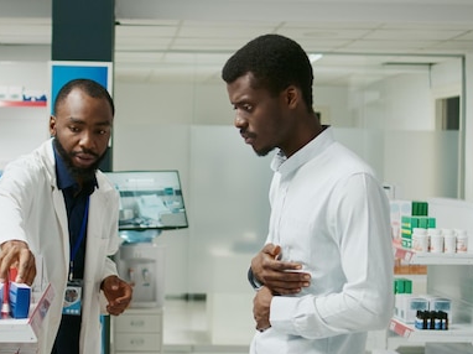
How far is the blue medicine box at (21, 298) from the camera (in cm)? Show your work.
Endpoints: (20, 283), (20, 319)
Physical size ≈ 7.8 cm
Apparent size = 319 − 283 = 36 px
Focal length ≈ 790 px
Distance from the camera = focal length × physical size ÷ apparent size = 790 × 7.8 ÷ 36 = 171.2 cm
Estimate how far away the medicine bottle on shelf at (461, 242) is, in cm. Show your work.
Endpoints: (461, 229), (462, 253)
Physical size ≈ 11.7 cm
Apparent size = √((462 − 461)² + (253 − 229)²) = 24 px
Distance from the camera = focal length × physical size ÷ apparent size = 790 × 11.7 ÷ 24 = 385.1 cm
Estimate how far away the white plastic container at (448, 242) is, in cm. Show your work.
Endpoints: (449, 228), (450, 253)
Physical size ≈ 12.4 cm
Apparent size = √((450 − 449)² + (253 − 228)²) = 25 px
Distance from the camera = focal length × physical size ÷ apparent size = 790 × 12.4 ÷ 25 = 391.8 cm
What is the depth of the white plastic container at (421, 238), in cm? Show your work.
Endpoints: (420, 228), (420, 252)
Physical size ≈ 12.0 cm
Apparent size = 252 − 228 = 24 px
Distance from the camera = focal length × physical size ÷ apparent size = 790 × 12.0 ÷ 24 = 395.0 cm
